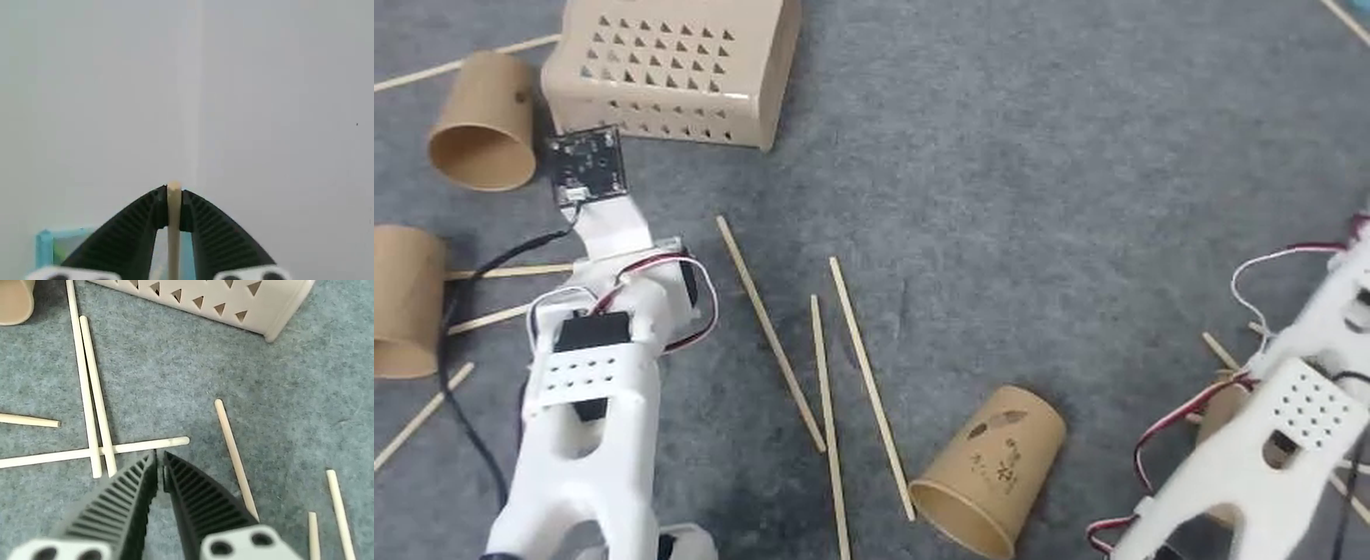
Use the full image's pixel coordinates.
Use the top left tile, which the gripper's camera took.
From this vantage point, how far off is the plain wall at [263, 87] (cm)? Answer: Approx. 39.7cm
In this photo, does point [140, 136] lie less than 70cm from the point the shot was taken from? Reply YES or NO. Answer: YES
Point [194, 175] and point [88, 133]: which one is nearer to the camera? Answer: Point [88, 133]
